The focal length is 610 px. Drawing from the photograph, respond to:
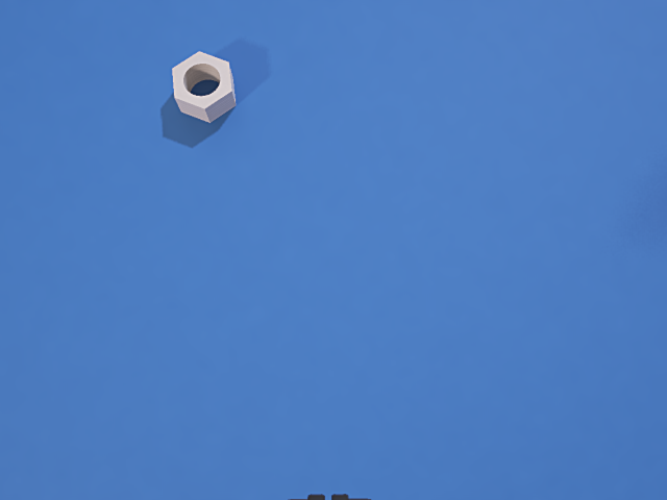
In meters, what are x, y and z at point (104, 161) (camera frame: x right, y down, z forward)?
(-0.065, -0.025, 0.175)

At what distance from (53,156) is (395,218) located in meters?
0.099

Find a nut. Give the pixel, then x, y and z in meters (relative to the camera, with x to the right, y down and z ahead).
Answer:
(199, 73), at (-0.039, -0.052, 0.179)

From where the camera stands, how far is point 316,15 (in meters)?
0.189

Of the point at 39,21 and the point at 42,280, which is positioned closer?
the point at 42,280

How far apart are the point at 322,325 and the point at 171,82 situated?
85mm

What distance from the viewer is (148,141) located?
17.7cm

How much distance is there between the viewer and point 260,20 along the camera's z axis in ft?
0.618

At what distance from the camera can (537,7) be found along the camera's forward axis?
0.191 m

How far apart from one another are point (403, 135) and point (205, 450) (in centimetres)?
10.2

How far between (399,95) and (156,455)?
120 mm

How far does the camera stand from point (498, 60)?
18.5cm

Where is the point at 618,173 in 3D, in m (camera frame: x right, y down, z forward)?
(0.083, -0.022, 0.176)

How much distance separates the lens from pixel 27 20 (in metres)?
0.187

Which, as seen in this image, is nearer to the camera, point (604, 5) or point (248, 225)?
point (248, 225)

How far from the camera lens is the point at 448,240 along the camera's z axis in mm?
170

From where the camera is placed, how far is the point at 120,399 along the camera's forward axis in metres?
0.157
